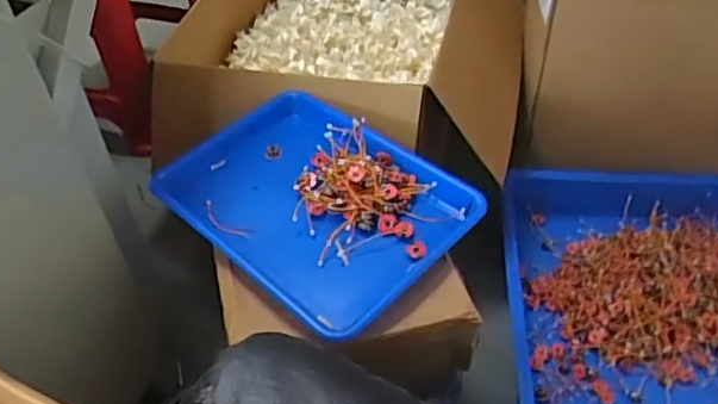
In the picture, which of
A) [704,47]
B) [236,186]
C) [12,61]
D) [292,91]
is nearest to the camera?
[12,61]

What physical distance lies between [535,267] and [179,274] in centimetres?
60.0

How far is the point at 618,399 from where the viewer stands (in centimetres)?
95.4

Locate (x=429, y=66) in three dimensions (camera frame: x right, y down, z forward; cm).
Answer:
(12.6, -24.5, 121.8)

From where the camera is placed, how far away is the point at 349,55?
4.255 ft

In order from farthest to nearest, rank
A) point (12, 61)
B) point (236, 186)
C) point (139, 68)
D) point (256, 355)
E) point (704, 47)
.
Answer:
point (139, 68)
point (704, 47)
point (236, 186)
point (12, 61)
point (256, 355)

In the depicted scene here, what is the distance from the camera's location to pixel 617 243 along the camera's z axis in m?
1.109

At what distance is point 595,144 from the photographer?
1179 millimetres

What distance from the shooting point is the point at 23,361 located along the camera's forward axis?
77.9cm

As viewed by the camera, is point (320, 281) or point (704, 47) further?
point (704, 47)

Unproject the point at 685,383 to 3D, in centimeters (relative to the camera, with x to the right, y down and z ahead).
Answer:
(45.7, 25.5, 96.7)

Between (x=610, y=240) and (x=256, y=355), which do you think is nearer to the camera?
(x=256, y=355)

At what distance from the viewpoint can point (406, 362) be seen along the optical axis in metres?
0.703

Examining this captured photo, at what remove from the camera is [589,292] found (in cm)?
105.6

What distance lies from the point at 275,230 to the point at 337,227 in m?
0.072

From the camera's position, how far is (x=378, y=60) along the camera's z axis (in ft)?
4.195

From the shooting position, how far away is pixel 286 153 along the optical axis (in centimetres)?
85.2

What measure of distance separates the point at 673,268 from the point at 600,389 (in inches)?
9.09

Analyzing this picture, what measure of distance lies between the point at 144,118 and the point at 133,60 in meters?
0.132

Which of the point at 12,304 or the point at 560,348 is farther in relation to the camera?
the point at 560,348

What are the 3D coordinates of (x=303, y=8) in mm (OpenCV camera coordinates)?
(-114, -390, 1347)

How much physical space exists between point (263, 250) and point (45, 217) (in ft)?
0.810

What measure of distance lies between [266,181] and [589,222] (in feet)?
2.096
